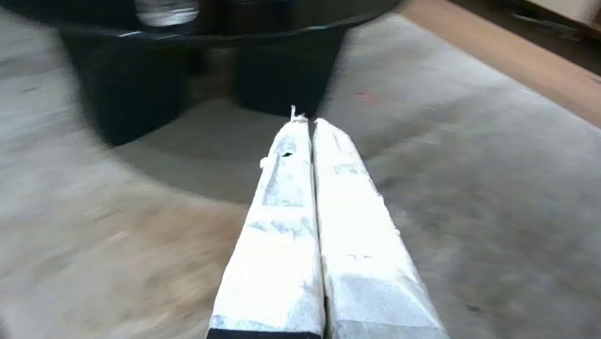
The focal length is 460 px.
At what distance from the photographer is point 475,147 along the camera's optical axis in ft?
4.00

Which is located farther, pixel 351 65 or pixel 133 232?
pixel 351 65

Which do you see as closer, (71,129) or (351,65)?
(71,129)

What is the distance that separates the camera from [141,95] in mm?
995

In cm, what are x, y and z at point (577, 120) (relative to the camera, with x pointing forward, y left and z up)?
(137.7, -79.1, 14.3)

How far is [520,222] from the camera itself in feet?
3.42

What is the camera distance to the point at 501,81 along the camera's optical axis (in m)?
1.49

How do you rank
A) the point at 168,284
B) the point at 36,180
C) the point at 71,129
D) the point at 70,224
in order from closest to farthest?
1. the point at 168,284
2. the point at 70,224
3. the point at 36,180
4. the point at 71,129

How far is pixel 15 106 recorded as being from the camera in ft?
3.67

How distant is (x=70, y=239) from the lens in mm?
855

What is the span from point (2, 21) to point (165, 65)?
0.82 metres

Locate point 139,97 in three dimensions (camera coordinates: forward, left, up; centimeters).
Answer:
(99.4, 36.1, 15.8)

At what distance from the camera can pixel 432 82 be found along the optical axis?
1430 millimetres

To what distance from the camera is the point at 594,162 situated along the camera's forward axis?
1.23m

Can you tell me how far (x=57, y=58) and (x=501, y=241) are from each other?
125.4 centimetres

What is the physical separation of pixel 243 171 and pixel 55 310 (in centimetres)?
47.1

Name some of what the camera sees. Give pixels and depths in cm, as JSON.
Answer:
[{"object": "black table", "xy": [266, 23], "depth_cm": 67.3}]

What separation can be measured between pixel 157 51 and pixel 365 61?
747mm
